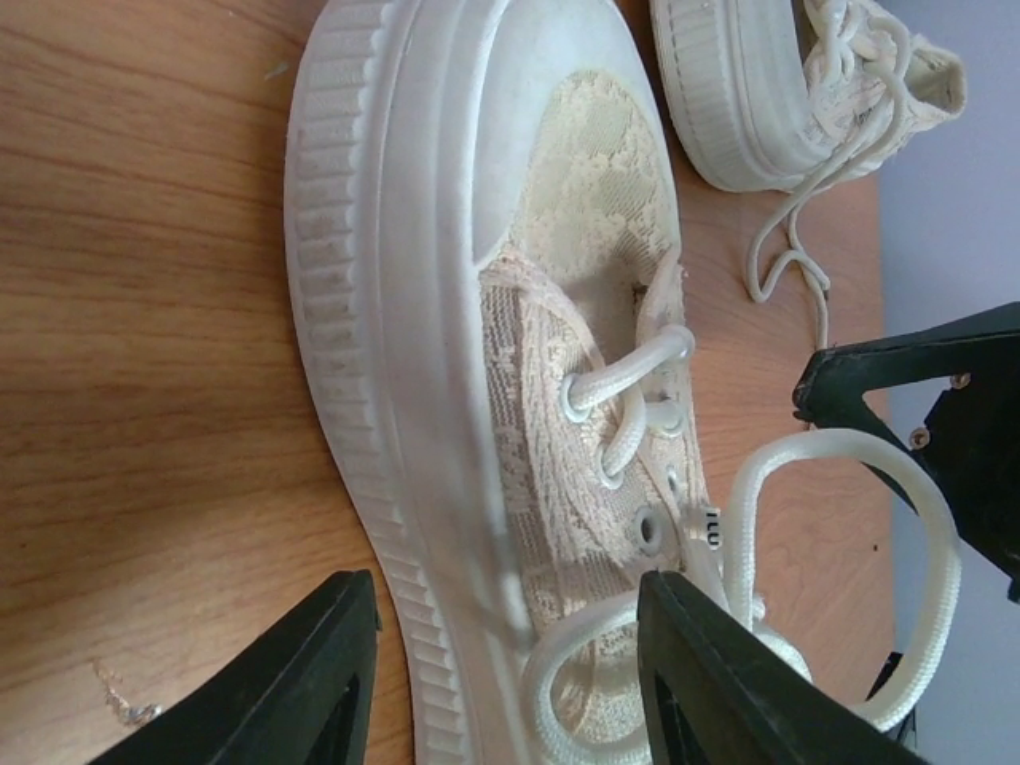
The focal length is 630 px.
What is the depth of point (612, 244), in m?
0.152
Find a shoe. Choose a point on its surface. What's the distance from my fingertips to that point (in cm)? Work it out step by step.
Where the fingertips would meet: at (508, 610), depth: about 9.5 cm
Shoe: at (498, 341), depth: about 10.4 cm
Forward = object depth - fingertip depth = 10.4 - 9.5 = 0.9 cm
Right of the fingertips: about -0.2 cm
Down from the fingertips: about -4.2 cm
Straight-line distance = sqrt(forward^2 + right^2 + down^2) = sqrt(0.9^2 + (-0.2)^2 + (-4.2)^2) = 4.3 cm
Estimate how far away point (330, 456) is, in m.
0.131
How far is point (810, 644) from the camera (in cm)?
38.7
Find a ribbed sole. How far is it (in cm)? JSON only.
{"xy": [341, 99], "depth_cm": 10.7}
